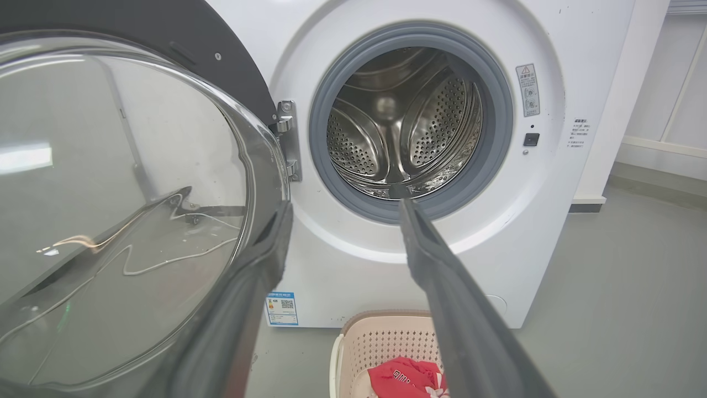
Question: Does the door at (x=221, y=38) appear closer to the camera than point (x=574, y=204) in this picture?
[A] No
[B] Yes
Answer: B

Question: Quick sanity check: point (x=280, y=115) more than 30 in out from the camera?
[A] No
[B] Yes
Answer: A

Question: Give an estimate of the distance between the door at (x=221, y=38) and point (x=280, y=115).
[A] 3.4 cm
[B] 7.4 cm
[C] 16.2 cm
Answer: C

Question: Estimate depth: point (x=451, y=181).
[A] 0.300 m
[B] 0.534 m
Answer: B

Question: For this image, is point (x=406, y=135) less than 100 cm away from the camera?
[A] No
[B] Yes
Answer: B

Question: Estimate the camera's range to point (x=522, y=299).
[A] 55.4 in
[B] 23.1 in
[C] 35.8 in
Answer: B

